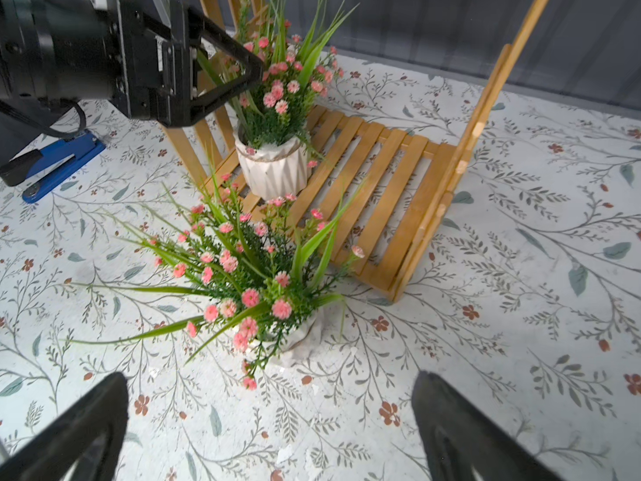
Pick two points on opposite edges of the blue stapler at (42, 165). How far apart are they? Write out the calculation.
True span ≈ 15.1 cm
Endpoints: (16, 185), (88, 131)
Apparent span = √((88 − 16)² + (185 − 131)²) = 90 px
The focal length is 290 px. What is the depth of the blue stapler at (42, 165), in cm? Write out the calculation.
Distance = focal length × true span ÷ apparent span = 290 × 15.1 ÷ 90 = 48.7 cm
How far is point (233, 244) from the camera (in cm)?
21.4
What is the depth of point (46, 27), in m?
0.17
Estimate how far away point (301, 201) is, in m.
0.39
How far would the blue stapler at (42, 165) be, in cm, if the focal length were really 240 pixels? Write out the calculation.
Distance = focal length × true span ÷ apparent span = 240 × 15.1 ÷ 90 = 40.3 cm
